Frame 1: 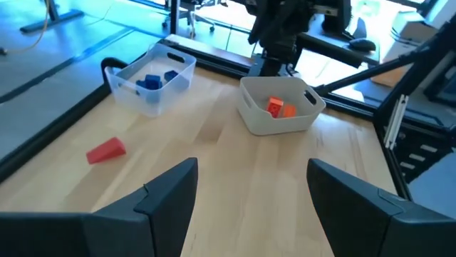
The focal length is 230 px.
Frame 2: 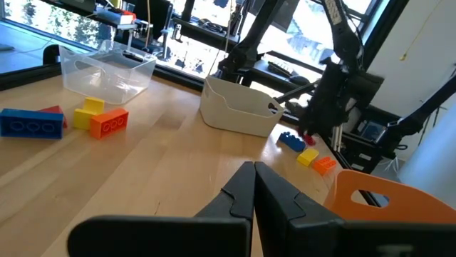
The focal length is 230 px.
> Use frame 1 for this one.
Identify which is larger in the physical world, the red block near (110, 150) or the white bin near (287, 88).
white bin
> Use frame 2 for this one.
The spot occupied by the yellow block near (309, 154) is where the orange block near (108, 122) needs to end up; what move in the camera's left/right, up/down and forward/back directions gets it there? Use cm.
right by 39.8; down by 7.2; forward by 18.2
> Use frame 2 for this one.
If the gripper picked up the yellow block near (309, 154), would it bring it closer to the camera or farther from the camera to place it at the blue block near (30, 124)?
closer
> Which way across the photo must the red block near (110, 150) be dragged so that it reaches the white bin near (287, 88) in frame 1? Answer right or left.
right
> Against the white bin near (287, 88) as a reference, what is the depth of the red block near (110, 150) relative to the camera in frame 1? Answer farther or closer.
closer
